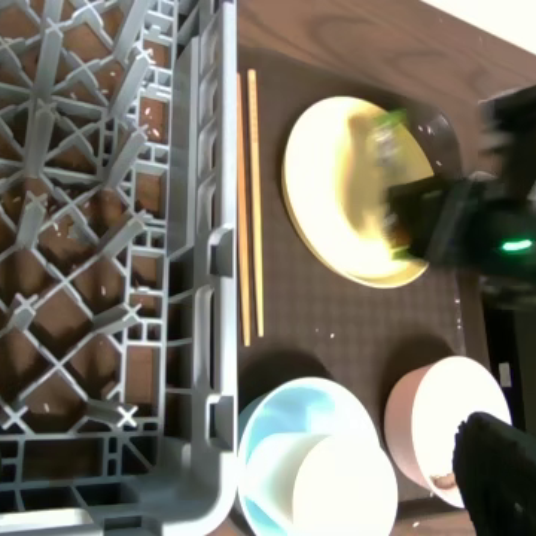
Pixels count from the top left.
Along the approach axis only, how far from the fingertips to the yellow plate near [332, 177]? 0.372 m.
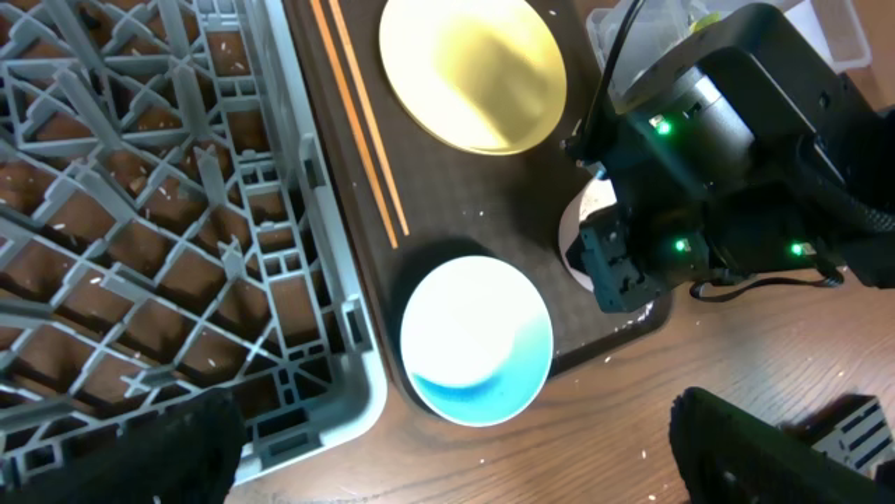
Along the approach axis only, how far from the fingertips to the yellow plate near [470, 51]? 0.396 m.
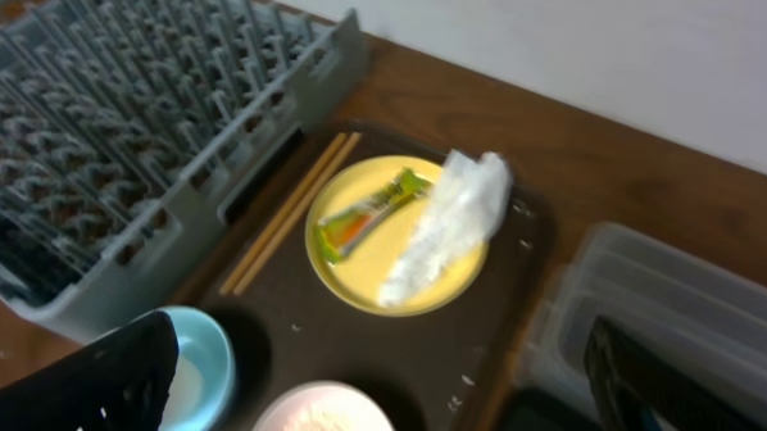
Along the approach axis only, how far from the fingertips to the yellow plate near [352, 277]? 0.284 m.
